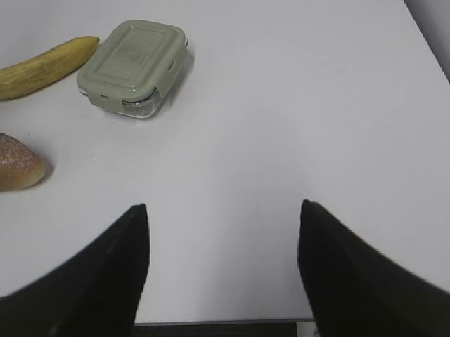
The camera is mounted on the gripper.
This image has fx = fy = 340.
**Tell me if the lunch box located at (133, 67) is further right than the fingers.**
No.

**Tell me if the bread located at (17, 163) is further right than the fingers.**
No.

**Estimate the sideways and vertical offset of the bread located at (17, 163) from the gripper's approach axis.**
21.0 cm to the left, 8.5 cm down.

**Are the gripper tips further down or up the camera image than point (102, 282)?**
Up.

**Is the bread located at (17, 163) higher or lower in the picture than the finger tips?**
Higher.

